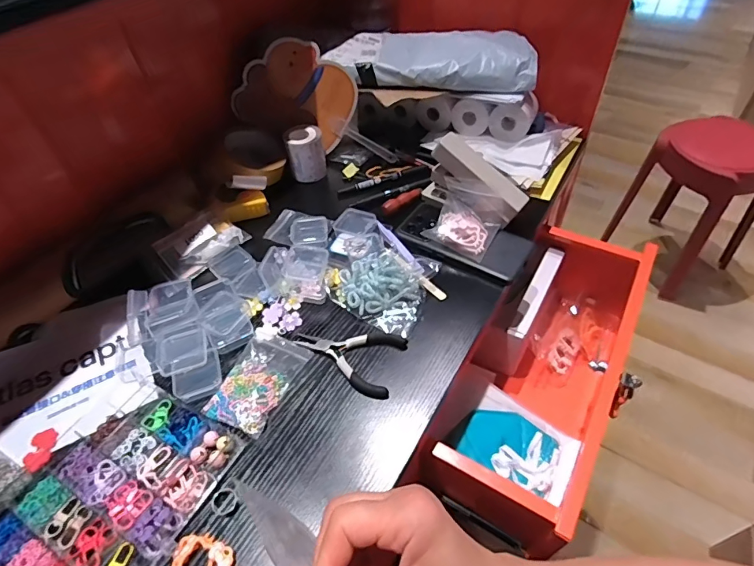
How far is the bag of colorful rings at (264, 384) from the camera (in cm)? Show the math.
Edges: (286, 339), (228, 425)
Actual span ≈ 10.2 cm
Span in pixels = √((286 − 228)² + (425 − 339)²) = 104 px
Focal length ≈ 440 px
Distance = focal length × actual span ÷ span in pixels = 440 × 10.2 ÷ 104 = 43.2 cm
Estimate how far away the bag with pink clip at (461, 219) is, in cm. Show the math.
Edges: (445, 191), (508, 220)
Actual span ≈ 8.5 cm
Span in pixels = √((508 − 445)² + (220 − 191)²) = 69 px
Distance = focal length × actual span ÷ span in pixels = 440 × 8.5 ÷ 69 = 54.2 cm
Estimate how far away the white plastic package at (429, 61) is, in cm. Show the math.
Edges: (321, 58), (538, 58)
Actual span ≈ 31.2 cm
Span in pixels = 538 − 321 = 217 px
Distance = focal length × actual span ÷ span in pixels = 440 × 31.2 ÷ 217 = 63.3 cm
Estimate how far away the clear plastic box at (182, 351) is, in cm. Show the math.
Edges: (156, 362), (208, 343)
Actual span ≈ 5.6 cm
Span in pixels = √((208 − 156)² + (362 − 343)²) = 55 px
Distance = focal length × actual span ÷ span in pixels = 440 × 5.6 ÷ 55 = 44.8 cm
